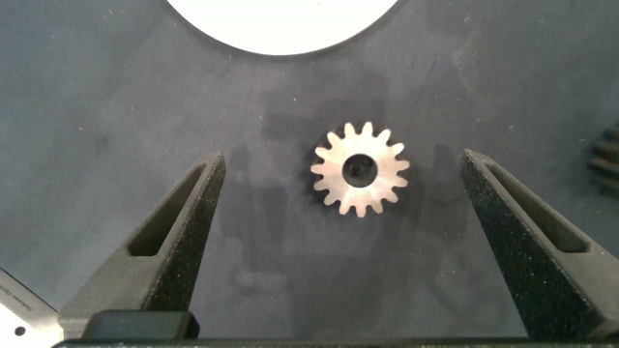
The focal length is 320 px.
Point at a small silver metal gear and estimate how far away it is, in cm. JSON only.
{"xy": [362, 146], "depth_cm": 14.8}
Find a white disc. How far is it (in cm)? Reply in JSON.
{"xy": [267, 27], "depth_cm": 14.4}
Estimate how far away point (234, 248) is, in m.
0.18
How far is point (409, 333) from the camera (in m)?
0.18
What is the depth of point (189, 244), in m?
0.09
